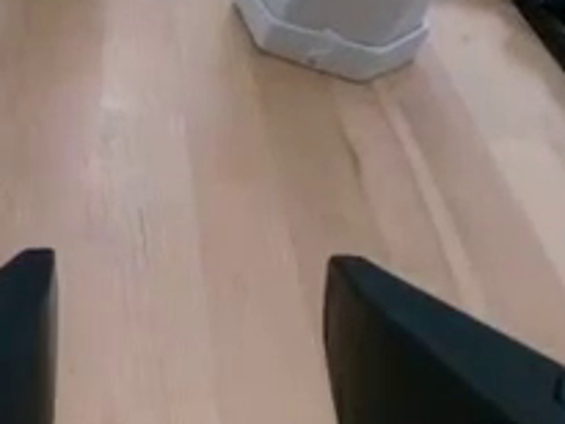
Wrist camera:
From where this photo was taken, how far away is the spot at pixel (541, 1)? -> 715 mm, roughly.
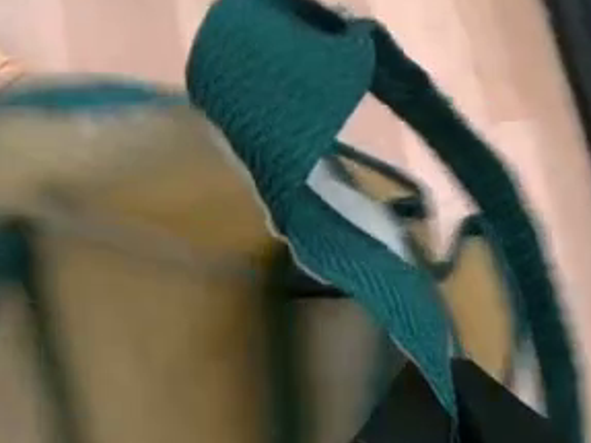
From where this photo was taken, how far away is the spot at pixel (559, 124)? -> 336 mm, roughly.
